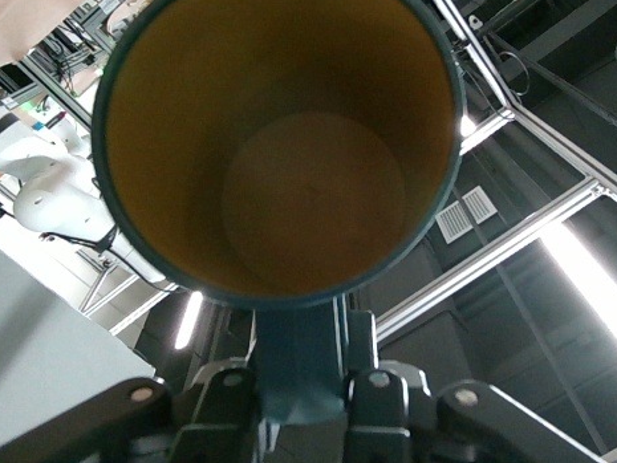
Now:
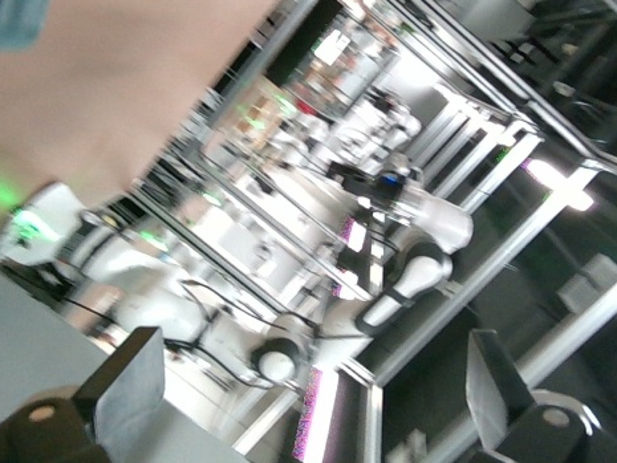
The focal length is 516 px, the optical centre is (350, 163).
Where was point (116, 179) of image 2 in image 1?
[8, 46]
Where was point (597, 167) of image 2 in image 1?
[509, 117]
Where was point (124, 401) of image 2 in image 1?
on the gripper
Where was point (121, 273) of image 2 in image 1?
[19, 162]
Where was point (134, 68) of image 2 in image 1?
out of view
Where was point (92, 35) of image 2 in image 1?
out of view
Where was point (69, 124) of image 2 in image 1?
out of view
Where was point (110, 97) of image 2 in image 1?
out of view
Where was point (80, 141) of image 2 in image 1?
out of view
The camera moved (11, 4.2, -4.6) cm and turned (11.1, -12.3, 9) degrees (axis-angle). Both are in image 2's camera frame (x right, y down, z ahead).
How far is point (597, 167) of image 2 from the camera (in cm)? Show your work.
Same point in image 1: (509, 117)
Lens distortion: small
With the camera's turn undone = (509, 117) rotated by (-11.1, 12.3, -9) degrees = (638, 182)
Parallax in x = 638 - 597 = 41 px
Pixels from centre = 638 - 350 = 288 px
Depth = (focal length × move right - pixels from centre × move ahead) / parallax = (516 × 11 - 288 × (-4.6)) / 41 = (5676 - (-1324.8)) / 41 = 7000.8 / 41 = 170.8 cm
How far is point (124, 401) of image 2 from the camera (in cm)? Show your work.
Same point in image 1: it moves with the camera, so can't triangulate
Depth ≈ 12.4 cm
